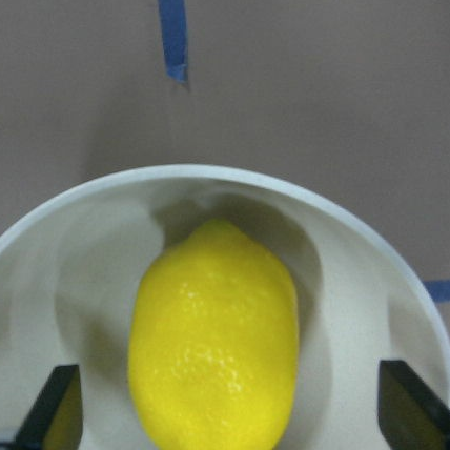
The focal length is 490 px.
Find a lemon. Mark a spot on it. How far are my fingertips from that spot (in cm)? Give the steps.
Where the fingertips would meet: at (226, 373), depth ≈ 16.0 cm
Lemon: at (213, 341), depth ≈ 15.3 cm
Ahead = object depth − fingertip depth = 15.3 − 16.0 = -0.7 cm
Right of the fingertips ≈ -0.4 cm
Down from the fingertips ≈ -1.3 cm
Straight-line distance = √(ahead² + right² + down²) = √((-0.7)² + (-0.4)² + (-1.3)²) = 1.5 cm
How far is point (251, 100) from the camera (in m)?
0.188
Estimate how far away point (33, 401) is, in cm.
17.8
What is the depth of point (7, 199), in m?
0.205
